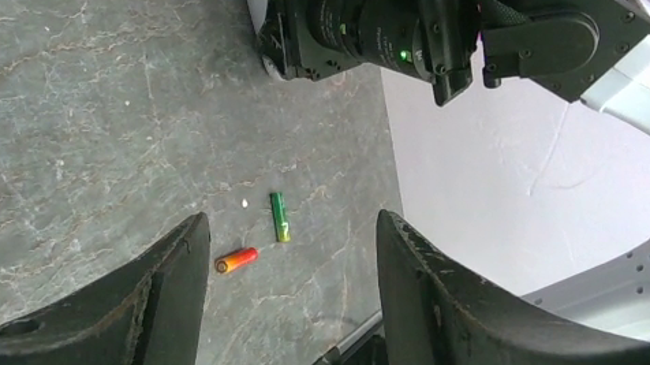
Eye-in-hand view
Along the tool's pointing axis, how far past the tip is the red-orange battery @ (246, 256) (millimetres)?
118 millimetres.
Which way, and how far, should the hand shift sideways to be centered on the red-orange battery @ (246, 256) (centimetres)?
Maybe 3.6 centimetres to the left.
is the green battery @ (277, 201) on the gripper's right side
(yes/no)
No
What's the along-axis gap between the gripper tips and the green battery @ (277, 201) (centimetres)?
Roughly 18.6 centimetres.
